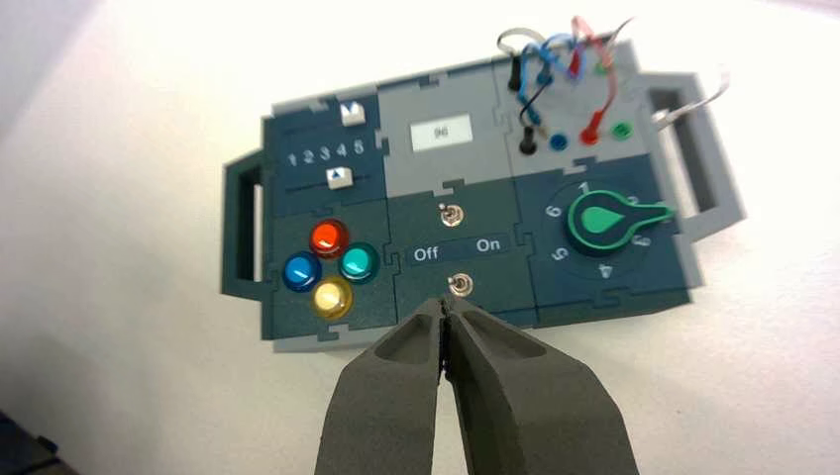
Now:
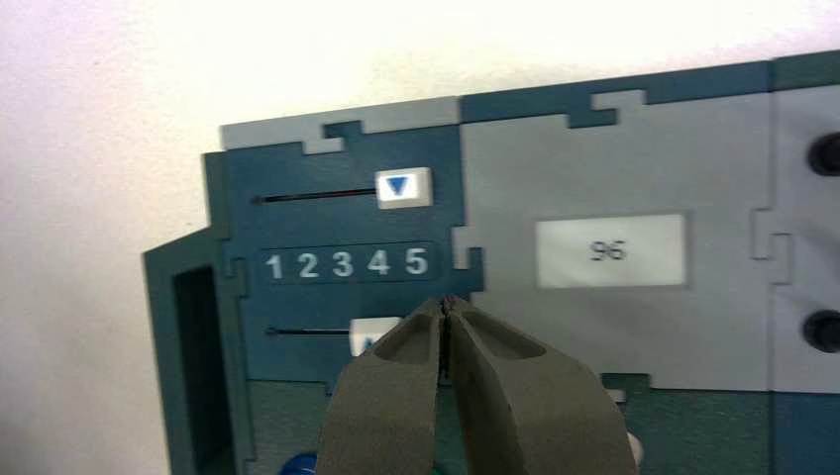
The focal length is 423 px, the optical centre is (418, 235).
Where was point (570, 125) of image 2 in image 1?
[421, 88]
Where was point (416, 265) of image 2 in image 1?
[359, 149]
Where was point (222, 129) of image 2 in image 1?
[271, 105]
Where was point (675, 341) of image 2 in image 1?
[471, 163]
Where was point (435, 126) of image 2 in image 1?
[367, 95]
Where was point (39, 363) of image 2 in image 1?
[111, 302]
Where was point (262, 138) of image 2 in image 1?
[290, 107]
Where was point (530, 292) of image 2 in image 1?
[409, 153]
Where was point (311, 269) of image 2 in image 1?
[310, 158]
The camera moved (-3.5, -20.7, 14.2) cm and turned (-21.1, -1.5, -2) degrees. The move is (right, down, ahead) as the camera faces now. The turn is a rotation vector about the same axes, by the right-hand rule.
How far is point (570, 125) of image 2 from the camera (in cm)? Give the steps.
Match in image 1: (421, 88)
Lens distortion: small
With the camera's turn undone = (421, 88) rotated by (21.1, 1.5, 2) degrees = (444, -123)
Shift in y = -123 - 125 = -248 px
Pixels from centre = -123 - 235 = -358 px
Depth = (focal length × move down - pixels from centre × move ahead) / shift = (423 × (-20.7) - (-358) × 14.2) / (-248) = (-8756.1 - (-5083.6)) / (-248) = -3672.5 / (-248) = 14.8 cm
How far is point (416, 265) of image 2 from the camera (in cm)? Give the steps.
Match in image 1: (359, 149)
Lens distortion: small
With the camera's turn undone = (359, 149) rotated by (21.1, 1.5, 2) degrees = (368, -37)
Shift in y = -37 - 265 = -302 px
Pixels from centre = -37 - 235 = -272 px
Depth = (focal length × move down - pixels from centre × move ahead) / shift = (423 × (-20.7) - (-272) × 14.2) / (-302) = (-8756.1 - (-3862.4)) / (-302) = -4893.7 / (-302) = 16.2 cm
